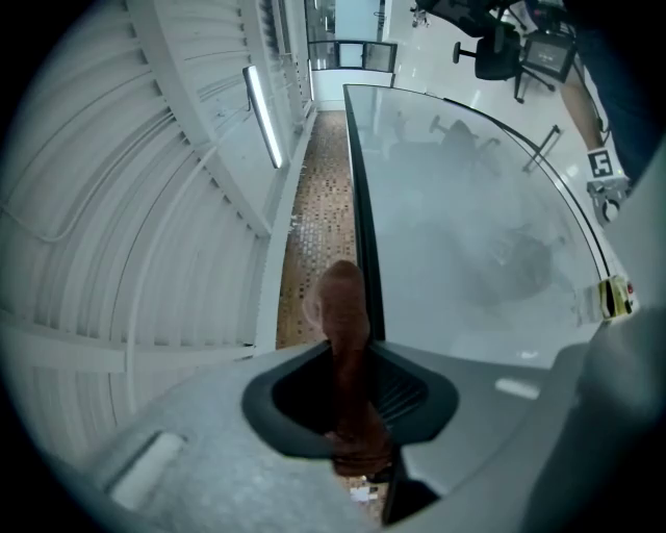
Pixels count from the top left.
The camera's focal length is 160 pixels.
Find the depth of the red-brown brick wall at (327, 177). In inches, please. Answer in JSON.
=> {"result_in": 96.5}
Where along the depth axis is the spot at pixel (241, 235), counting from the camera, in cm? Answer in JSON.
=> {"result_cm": 162.2}
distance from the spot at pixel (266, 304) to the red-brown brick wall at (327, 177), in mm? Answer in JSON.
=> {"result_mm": 2183}
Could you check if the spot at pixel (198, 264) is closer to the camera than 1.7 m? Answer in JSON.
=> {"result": true}
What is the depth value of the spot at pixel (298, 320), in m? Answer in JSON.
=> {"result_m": 1.589}
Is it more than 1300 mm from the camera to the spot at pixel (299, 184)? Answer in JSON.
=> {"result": true}
